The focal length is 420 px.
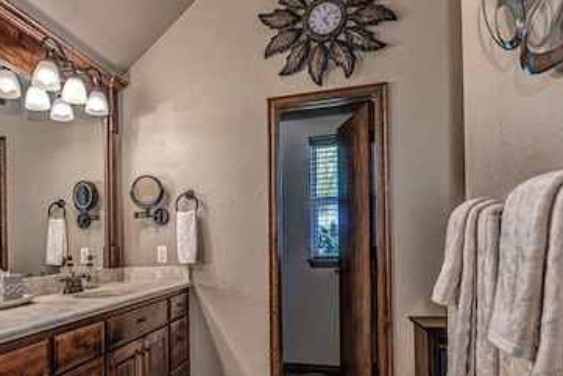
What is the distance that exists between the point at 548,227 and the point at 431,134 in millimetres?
2152

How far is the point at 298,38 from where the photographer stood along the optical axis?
9.71 ft

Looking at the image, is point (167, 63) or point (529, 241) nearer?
point (529, 241)

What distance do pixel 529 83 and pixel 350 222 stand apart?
2170 mm

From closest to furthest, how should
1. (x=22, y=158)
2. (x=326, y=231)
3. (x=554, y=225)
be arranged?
(x=554, y=225) < (x=22, y=158) < (x=326, y=231)

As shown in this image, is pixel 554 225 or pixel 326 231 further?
pixel 326 231

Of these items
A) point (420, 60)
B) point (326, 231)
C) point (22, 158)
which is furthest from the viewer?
point (326, 231)

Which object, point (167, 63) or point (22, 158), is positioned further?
point (167, 63)

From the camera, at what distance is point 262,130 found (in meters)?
2.95

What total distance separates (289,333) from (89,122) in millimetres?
2591

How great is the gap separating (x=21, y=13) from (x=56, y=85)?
409 millimetres

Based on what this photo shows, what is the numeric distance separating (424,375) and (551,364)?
1.93m

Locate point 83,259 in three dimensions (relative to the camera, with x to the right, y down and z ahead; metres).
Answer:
(-1.34, 0.48, 2.62)

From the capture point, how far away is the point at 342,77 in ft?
9.56

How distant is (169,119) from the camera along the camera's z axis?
304 cm

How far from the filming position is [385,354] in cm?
277

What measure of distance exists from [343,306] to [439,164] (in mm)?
1371

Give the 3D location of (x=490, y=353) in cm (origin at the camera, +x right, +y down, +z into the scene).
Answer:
(42, 35, 96)

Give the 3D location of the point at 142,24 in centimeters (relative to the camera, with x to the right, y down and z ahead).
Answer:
(-99, -115, 287)

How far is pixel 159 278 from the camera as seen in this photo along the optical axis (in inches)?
116

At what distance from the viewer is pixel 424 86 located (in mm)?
2851

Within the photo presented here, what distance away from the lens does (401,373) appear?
109 inches

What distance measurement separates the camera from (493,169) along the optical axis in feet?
4.42
